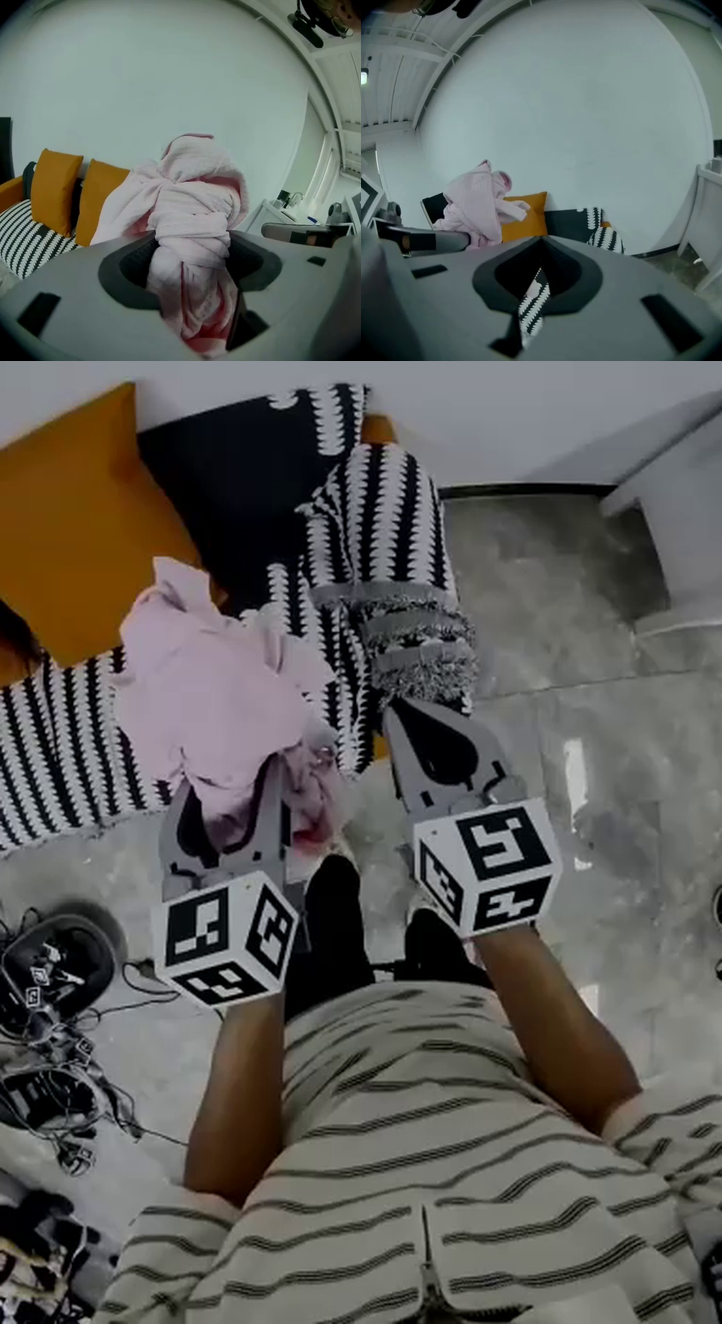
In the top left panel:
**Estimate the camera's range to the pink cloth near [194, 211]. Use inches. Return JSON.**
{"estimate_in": 4}

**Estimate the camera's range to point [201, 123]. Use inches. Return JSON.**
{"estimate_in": 24}

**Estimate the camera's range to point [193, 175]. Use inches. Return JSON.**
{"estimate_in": 4}

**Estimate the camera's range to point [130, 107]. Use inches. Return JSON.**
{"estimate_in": 20}

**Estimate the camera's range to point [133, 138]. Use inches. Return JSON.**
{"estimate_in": 23}

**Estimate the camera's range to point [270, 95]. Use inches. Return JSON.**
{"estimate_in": 22}

